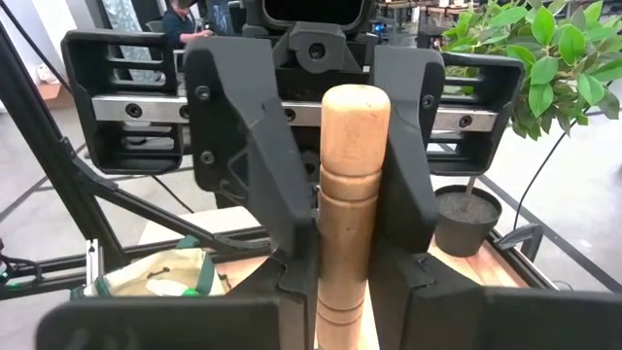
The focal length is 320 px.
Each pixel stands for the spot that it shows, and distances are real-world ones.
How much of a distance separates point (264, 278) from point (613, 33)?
1.573ft

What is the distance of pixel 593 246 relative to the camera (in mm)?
1663

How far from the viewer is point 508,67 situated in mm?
136

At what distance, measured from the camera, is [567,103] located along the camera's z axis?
1.171 feet

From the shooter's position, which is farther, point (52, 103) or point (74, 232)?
point (52, 103)

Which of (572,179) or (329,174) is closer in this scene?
(329,174)

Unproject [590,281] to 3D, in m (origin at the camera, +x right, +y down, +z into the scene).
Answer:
(1.342, 0.496, 1.481)

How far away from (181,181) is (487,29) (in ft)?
8.227

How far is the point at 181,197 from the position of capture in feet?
7.682

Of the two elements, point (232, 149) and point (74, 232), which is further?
point (74, 232)

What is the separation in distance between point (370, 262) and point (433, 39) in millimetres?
5560

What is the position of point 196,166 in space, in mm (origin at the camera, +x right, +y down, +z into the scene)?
(-43, -4, 123)

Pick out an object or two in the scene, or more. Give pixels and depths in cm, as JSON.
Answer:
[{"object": "round light wooden tool handle", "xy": [355, 194], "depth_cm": 8.6}]

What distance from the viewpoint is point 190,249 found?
0.462 meters

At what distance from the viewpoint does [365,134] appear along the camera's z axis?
79 millimetres

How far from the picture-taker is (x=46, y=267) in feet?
2.084

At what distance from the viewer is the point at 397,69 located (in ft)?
0.370

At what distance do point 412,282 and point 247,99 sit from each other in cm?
6.9
